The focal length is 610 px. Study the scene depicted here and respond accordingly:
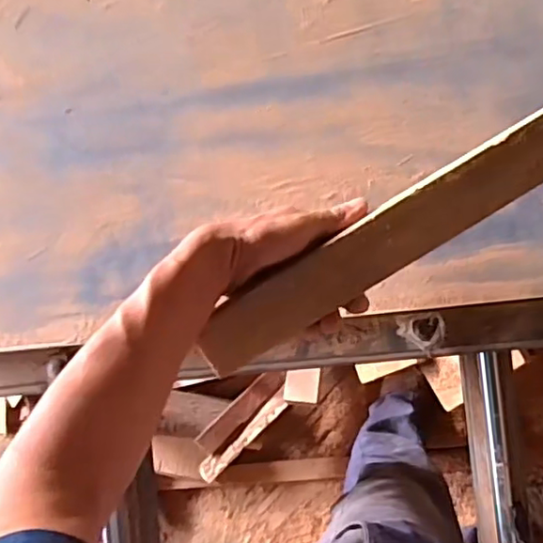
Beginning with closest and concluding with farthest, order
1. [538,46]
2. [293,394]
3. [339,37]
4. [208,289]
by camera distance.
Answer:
[208,289], [538,46], [339,37], [293,394]

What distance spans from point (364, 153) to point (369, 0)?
0.15 meters

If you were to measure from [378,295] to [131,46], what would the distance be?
1.203 feet

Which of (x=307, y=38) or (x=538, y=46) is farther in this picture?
(x=307, y=38)

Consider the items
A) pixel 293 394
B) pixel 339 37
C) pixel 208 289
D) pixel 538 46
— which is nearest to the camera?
pixel 208 289

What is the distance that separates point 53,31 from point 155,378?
452 millimetres

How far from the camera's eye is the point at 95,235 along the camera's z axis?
0.67 meters

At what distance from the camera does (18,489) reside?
329 millimetres

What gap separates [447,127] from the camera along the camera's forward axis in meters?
0.58

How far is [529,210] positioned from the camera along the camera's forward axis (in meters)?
0.56

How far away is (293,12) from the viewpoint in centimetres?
64.4

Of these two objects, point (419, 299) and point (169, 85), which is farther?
point (169, 85)

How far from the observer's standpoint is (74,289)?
663 mm

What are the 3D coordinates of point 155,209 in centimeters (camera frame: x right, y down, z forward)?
(-11.6, -6.1, 65.4)

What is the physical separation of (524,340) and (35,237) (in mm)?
515

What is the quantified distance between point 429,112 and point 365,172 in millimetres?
83

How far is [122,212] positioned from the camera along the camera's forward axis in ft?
2.18

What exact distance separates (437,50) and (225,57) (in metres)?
0.21

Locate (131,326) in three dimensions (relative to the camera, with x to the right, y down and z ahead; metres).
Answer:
(-0.092, 0.039, 0.423)

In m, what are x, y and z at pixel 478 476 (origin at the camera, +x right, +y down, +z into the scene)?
(0.220, 0.218, 0.612)

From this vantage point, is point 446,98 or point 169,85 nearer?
point 446,98

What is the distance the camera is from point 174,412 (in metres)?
1.23

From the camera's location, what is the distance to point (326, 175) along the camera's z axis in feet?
2.02
